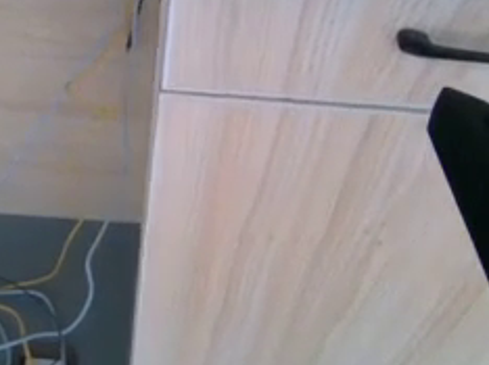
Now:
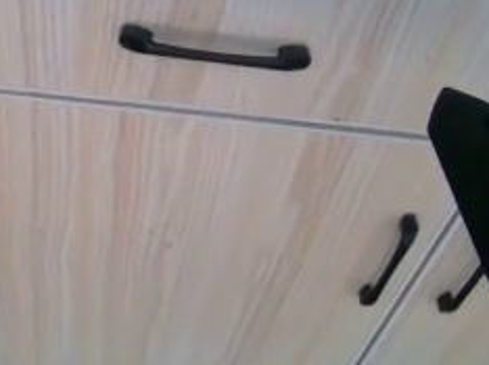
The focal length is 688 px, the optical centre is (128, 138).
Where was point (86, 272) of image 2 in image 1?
[285, 274]
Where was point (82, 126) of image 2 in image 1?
[327, 130]
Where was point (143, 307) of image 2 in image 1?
[332, 307]
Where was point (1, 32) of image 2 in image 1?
[273, 39]
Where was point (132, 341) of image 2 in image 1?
[311, 341]
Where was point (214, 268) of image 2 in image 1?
[418, 266]
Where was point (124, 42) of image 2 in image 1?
[403, 46]
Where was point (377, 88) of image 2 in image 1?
out of view
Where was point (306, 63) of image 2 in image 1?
out of view
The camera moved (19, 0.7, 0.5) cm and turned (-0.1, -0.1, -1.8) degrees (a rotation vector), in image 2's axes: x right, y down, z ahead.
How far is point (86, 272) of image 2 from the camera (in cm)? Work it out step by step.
In image 1: (285, 274)
Lens distortion: small
Without the rotation = (285, 274) rotated by (0.1, 0.1, 1.8) degrees = (282, 278)
Disparity in x = 282 - 86 = 196 px
Pixels from centre = 282 - 128 = 154 px
Depth = (focal length · move right - pixels from centre · move ahead) / disparity = (688 · 19 - 154 · 0.5) / 196 = (13072 - 77) / 196 = 12995 / 196 = 66.3 cm
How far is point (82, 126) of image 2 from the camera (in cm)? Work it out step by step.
In image 1: (327, 130)
Lens distortion: small
Without the rotation = (327, 130) rotated by (0.1, 0.1, 1.8) degrees = (328, 135)
Disparity in x = 328 - 82 = 246 px
Pixels from centre = 328 - 128 = 200 px
Depth = (focal length · move right - pixels from centre · move ahead) / disparity = (688 · 19 - 200 · 0.5) / 246 = (13072 - 100) / 246 = 12972 / 246 = 52.7 cm
